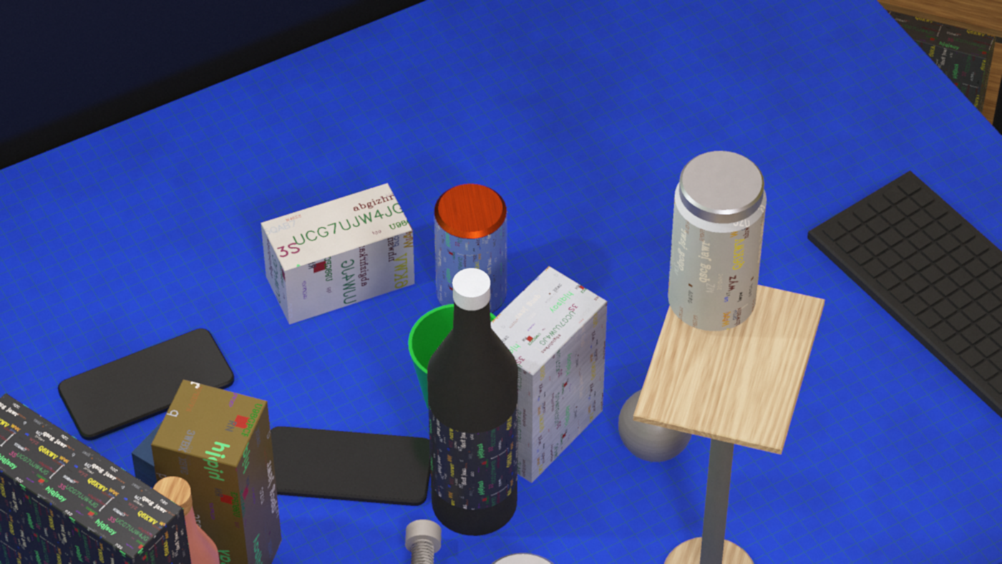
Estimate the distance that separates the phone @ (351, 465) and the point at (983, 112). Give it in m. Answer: approx. 1.6 m
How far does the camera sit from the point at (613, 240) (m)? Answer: approx. 2.8 m
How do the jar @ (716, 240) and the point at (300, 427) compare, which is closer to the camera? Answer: the jar @ (716, 240)
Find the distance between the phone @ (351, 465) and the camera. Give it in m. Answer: approx. 2.6 m
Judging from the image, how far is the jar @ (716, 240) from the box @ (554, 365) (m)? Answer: approx. 0.3 m
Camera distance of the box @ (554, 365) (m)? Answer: approx. 2.5 m
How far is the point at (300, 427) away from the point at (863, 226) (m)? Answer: approx. 0.6 m
